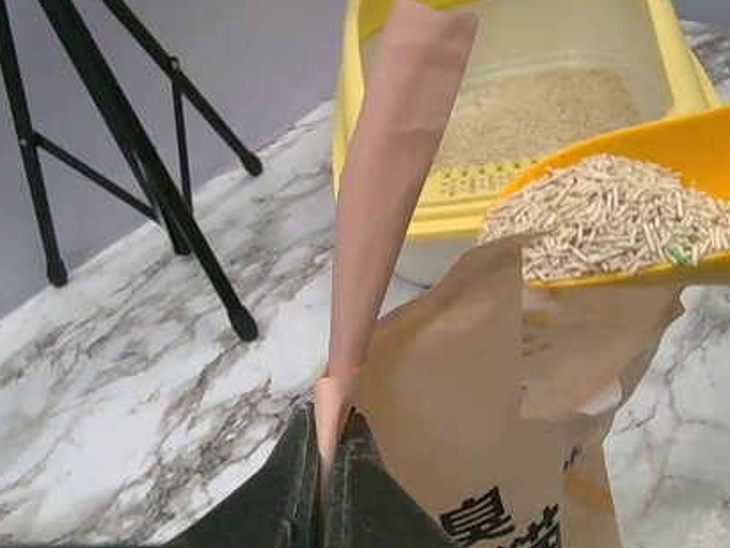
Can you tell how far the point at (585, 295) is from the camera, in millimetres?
The point at (585, 295) sits about 203 millimetres away.
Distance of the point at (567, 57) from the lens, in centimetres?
73.1 centimetres.
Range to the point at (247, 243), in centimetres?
The camera is 65.0 centimetres from the point at (247, 243).
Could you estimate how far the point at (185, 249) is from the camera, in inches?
The camera is 25.3 inches from the point at (185, 249).
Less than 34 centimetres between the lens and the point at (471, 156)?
No.
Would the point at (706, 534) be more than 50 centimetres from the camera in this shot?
No.
